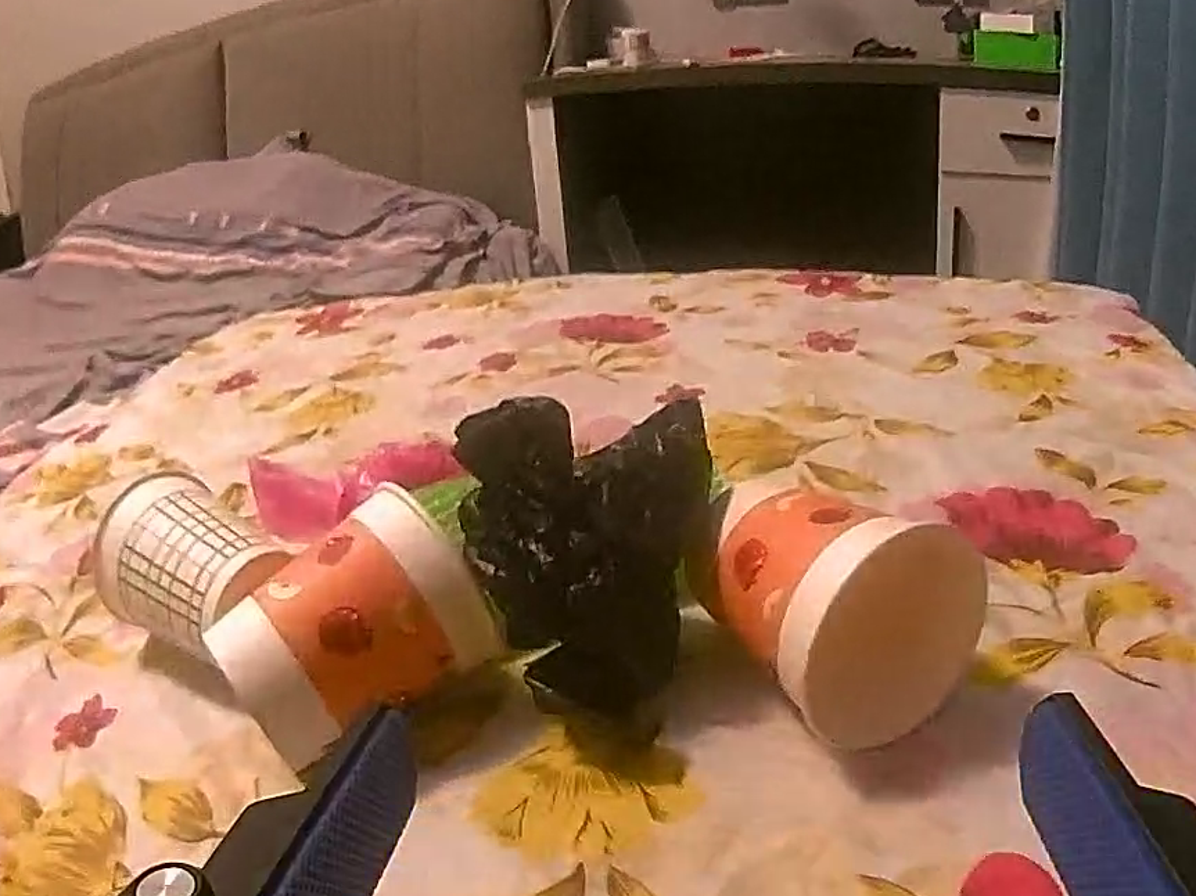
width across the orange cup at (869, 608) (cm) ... 8.6
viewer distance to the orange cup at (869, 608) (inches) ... 9.0
